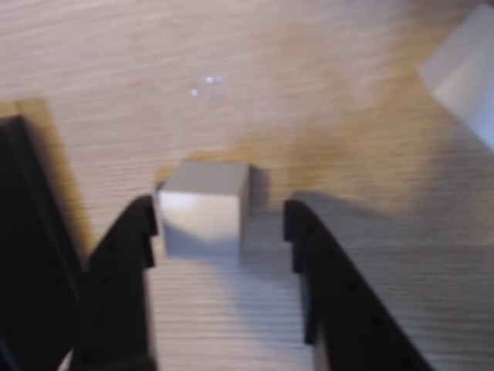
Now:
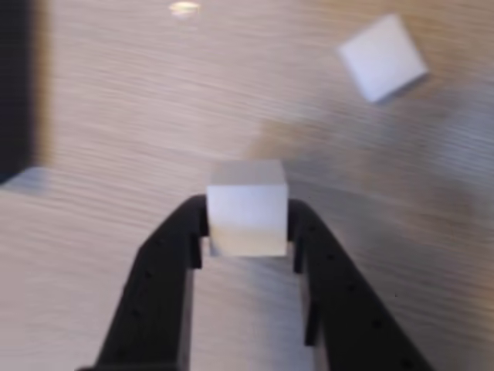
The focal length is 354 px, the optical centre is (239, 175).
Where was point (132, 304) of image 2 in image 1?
on the gripper
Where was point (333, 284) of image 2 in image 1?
on the gripper
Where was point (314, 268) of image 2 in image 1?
on the gripper
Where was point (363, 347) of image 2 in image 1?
on the gripper
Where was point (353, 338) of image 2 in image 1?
on the gripper
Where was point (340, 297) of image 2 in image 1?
on the gripper
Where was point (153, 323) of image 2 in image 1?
on the gripper
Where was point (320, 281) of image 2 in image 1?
on the gripper
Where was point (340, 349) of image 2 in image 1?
on the gripper
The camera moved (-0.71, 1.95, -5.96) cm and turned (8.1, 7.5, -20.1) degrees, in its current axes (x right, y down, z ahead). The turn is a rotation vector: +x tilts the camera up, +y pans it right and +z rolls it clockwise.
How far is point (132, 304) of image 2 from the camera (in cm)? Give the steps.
Match in image 1: it moves with the camera, so can't triangulate
Depth by eye ≈ 7.8 cm
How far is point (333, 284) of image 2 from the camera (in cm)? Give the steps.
Match in image 1: it moves with the camera, so can't triangulate
Depth by eye ≈ 8.6 cm
